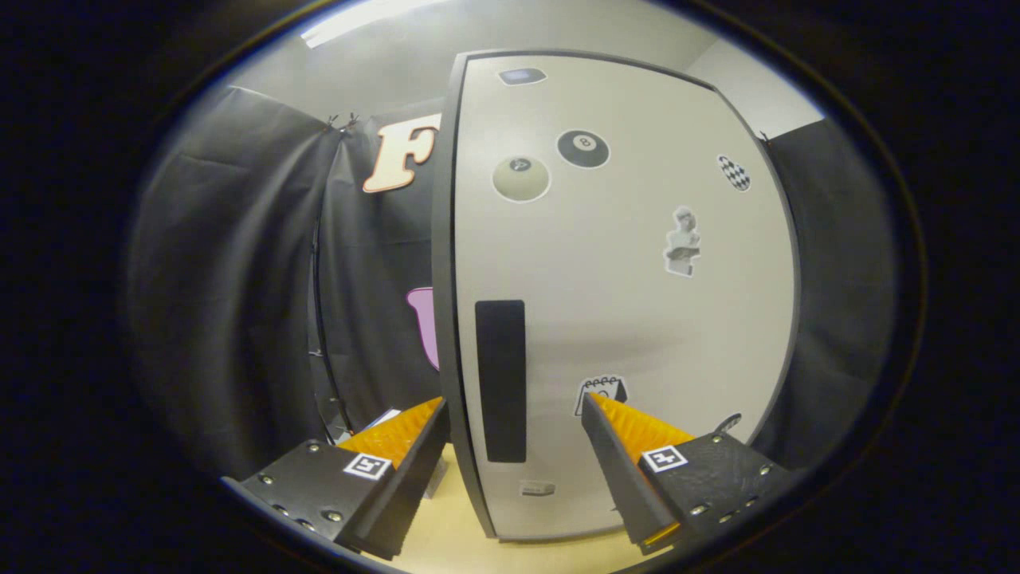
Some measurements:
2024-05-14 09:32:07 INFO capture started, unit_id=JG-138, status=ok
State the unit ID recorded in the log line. The unit ID is JG-138.
Would the long black upright handle strip @ (501,381) make it through a 2.1 cm-wide passage? Format: JSON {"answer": false}
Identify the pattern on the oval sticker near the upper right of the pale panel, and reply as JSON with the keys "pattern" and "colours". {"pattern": "checkered", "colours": ["black", "white"]}
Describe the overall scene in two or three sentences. A two-fingered gripper reaches toward a pale, dark-edged panel decorated with assorted stickers and a black vertical strip. Dark curtains hang around the area, with cut-out letters against them on the left. A bright light shines overhead, and a pale yellow surface lies below.
camera to the long black upright handle strip @ (501,381) distance pls
(in centimetres) Format: JSON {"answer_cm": 18.6}
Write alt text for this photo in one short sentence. A wide-angle view of a robotic gripper in front of a pale panel covered in stickers.
